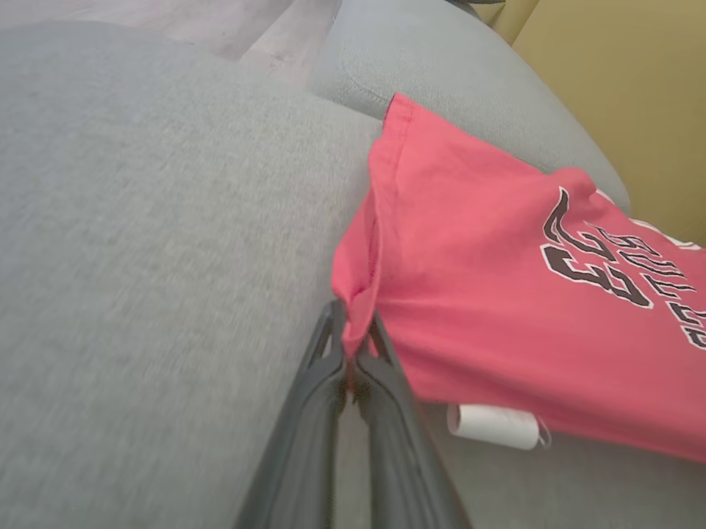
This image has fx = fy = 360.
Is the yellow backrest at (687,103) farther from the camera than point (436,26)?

no

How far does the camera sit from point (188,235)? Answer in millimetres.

approx. 150 mm

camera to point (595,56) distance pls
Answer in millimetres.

approx. 883 mm

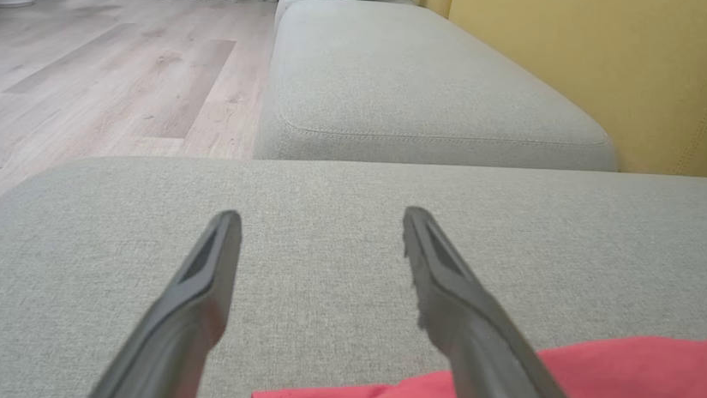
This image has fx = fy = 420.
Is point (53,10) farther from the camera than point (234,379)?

yes

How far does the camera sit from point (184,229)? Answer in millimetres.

approx. 314 mm

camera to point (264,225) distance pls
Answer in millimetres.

approx. 327 mm

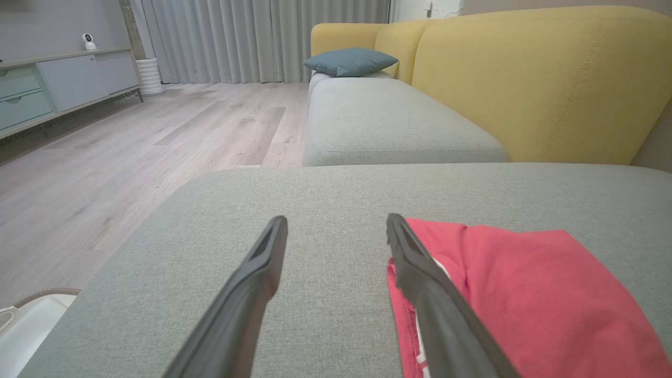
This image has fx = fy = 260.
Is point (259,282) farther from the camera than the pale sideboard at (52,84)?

no

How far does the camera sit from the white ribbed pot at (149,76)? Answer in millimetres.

approx. 2729 mm

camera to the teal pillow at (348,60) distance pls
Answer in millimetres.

approx. 1624 mm

